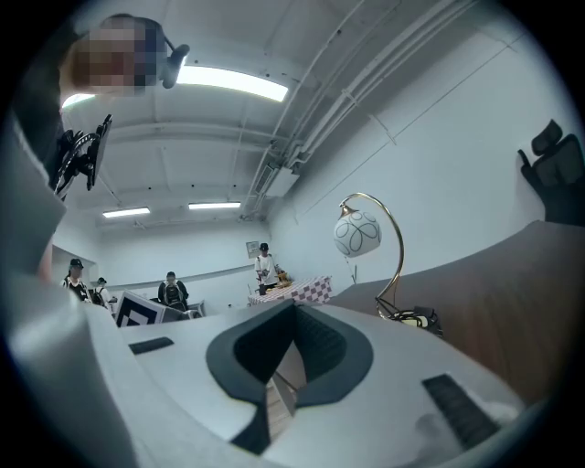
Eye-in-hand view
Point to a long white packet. I don't see any long white packet in this image.
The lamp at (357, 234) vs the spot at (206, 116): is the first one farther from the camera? no
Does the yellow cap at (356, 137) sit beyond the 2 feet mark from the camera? I don't see any yellow cap in this image.
